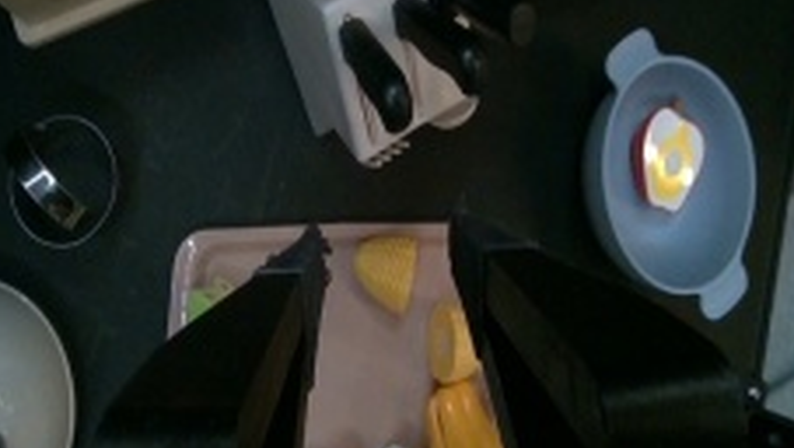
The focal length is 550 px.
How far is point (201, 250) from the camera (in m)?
0.363
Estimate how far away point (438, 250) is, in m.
0.407
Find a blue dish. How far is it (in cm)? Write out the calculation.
Location: (669, 250)
Endpoints: (585, 175), (753, 175)
Size in pixels = 753 - 585 = 168 px
Physical size ~ 13.5 cm
Depth = focal length * physical size / size in pixels = 550 * 13.5 / 168 = 44.2 cm
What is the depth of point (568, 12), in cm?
47.2
